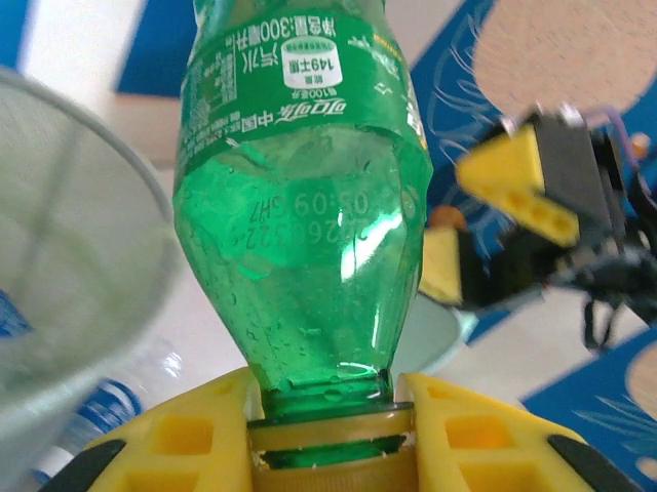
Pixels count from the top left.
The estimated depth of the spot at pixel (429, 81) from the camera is 66.0 centimetres.
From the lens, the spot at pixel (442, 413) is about 7.1 centimetres away.
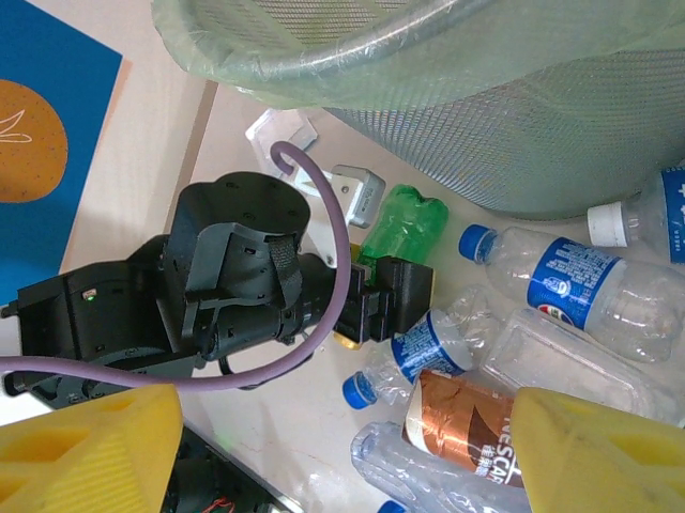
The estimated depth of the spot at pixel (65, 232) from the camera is 63.0 centimetres.
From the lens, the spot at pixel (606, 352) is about 27.3 centimetres away.
